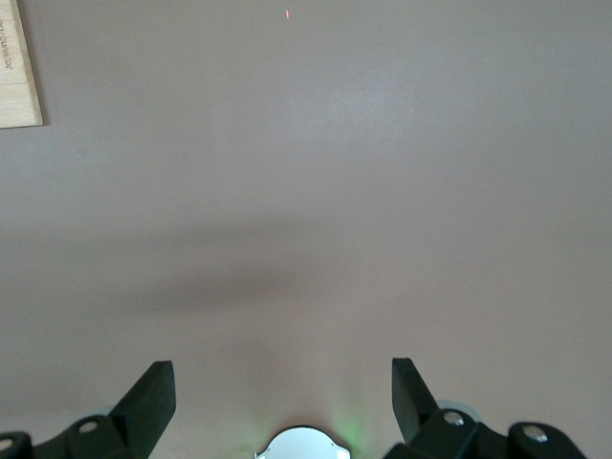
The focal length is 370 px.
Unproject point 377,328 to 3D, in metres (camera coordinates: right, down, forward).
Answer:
(0.125, 0.177, 0.673)

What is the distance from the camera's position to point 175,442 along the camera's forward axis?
2.370 feet

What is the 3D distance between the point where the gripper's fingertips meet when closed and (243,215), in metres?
0.486

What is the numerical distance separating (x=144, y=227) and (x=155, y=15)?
0.337 meters

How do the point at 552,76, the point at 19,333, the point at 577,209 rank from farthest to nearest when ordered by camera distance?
the point at 19,333 > the point at 577,209 > the point at 552,76

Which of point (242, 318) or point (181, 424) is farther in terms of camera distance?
point (181, 424)

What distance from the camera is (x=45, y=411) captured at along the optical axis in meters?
0.709

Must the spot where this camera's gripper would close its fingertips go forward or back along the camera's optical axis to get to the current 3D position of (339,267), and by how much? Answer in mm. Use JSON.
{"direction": "forward", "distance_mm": 486}

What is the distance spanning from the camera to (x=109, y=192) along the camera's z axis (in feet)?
2.044

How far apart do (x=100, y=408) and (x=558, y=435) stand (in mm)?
822

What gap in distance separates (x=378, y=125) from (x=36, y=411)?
0.830 meters

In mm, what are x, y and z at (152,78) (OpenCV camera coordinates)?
(-249, -243, 586)

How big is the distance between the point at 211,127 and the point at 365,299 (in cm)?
39.5

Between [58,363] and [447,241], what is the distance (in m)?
0.747

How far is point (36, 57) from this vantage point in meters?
0.580

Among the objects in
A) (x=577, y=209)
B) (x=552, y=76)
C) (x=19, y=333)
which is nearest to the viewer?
(x=552, y=76)

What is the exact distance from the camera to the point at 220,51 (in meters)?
0.578

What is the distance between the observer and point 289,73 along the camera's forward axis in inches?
23.02

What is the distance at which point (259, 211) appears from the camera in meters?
0.630

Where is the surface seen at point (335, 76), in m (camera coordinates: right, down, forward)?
(0.042, -0.246, 0.585)

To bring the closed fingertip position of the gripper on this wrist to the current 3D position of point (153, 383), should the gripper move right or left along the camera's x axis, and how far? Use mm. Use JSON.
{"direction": "left", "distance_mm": 44}

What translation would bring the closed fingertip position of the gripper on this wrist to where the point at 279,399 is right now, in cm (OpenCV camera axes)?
(-4.4, 26.1, 53.9)

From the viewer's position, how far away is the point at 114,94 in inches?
23.27

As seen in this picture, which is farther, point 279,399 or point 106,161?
point 279,399

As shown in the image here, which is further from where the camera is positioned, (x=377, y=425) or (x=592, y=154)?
(x=377, y=425)

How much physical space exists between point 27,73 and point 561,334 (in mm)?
1016

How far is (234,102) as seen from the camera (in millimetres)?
594
